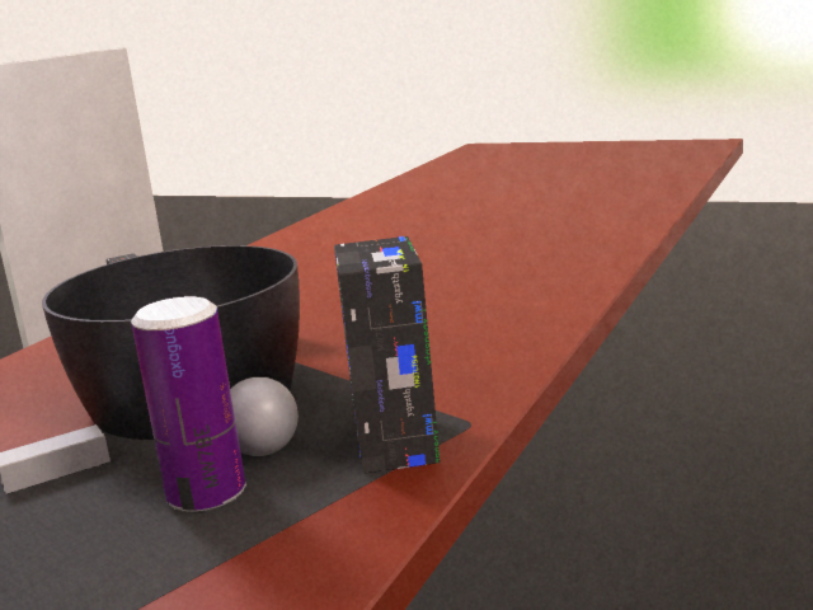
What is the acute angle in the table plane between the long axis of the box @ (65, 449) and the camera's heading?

about 61 degrees

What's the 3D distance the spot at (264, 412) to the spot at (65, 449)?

about 15.1 centimetres

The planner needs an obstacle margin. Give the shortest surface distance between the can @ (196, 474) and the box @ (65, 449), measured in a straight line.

about 7.9 centimetres

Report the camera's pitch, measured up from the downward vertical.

about 72 degrees

